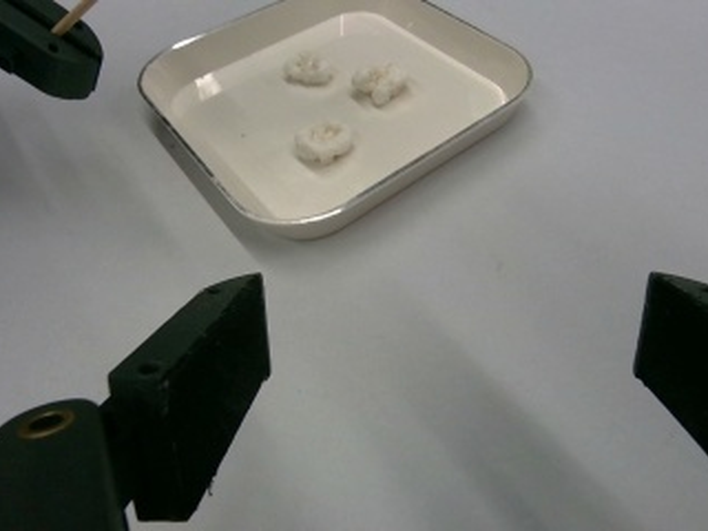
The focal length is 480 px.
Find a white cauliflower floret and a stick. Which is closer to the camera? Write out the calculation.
White cauliflower floret: pixel (379, 82), depth: about 23.0 cm
Stick: pixel (63, 27), depth: about 15.8 cm
Comparison: 15.8 < 23.0
Closer: stick
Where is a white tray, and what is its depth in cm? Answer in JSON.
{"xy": [222, 96], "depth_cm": 24.6}
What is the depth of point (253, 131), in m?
0.228
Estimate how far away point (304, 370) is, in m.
0.159
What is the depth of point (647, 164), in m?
0.207
